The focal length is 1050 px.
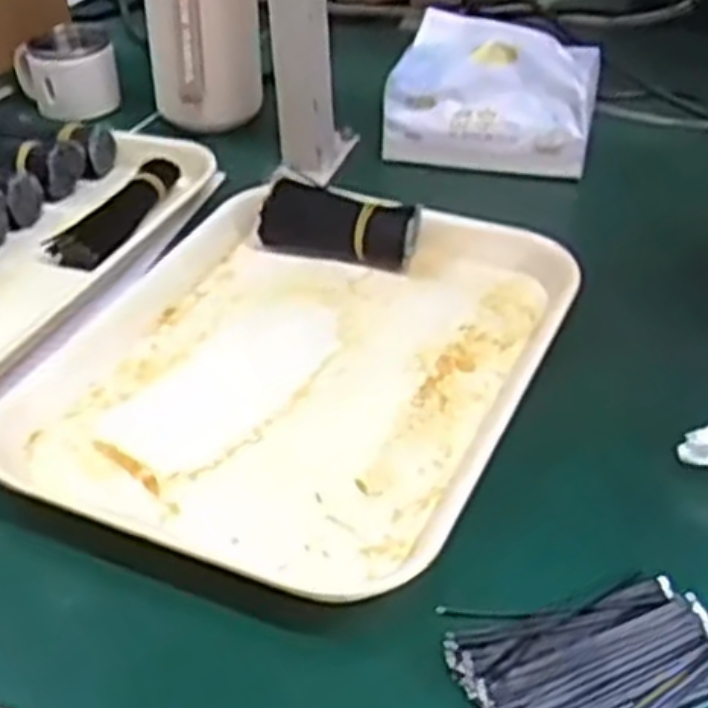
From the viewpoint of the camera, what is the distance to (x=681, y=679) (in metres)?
0.406

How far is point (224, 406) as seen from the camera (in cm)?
54.1

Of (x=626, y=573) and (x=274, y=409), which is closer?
(x=626, y=573)

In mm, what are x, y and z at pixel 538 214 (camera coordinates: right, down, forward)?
(126, -95, 720)

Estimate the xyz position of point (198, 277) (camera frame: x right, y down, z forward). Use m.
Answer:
(-0.095, -0.047, 0.637)

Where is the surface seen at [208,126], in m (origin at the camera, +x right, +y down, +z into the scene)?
(-0.110, -0.173, 0.793)

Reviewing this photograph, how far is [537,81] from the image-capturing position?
71.4 cm

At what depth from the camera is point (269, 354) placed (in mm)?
575

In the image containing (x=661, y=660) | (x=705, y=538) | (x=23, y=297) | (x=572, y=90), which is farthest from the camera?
(x=572, y=90)

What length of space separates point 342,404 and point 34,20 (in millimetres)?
589

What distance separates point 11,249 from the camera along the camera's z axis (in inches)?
25.93

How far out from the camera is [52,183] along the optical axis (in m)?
0.697

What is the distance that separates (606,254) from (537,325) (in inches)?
3.98

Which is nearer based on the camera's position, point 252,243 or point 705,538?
point 705,538

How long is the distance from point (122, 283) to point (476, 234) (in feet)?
0.714

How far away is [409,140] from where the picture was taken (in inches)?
29.28

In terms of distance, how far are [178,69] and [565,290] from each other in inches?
13.34

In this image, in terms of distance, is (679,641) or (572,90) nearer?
(679,641)

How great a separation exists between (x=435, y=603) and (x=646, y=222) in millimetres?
357

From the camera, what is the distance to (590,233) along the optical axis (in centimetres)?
68.4

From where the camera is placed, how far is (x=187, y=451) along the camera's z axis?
20.13 inches

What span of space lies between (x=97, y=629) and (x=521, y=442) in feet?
0.672

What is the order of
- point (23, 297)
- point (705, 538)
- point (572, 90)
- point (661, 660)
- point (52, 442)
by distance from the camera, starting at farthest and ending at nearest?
1. point (572, 90)
2. point (23, 297)
3. point (52, 442)
4. point (705, 538)
5. point (661, 660)
